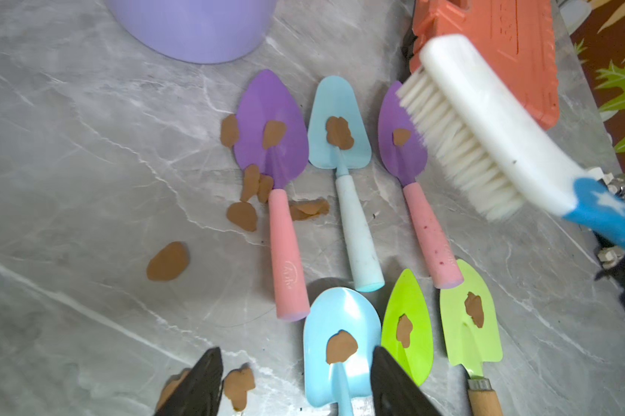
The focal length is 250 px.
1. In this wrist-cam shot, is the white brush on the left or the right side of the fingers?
right
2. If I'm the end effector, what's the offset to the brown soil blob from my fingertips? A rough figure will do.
right by 46 millimeters, then up by 47 millimeters, then forward by 211 millimeters
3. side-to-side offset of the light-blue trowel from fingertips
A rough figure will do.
right by 26 millimeters
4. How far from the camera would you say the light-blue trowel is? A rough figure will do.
213 millimeters
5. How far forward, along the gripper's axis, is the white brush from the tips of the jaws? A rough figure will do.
49 millimeters
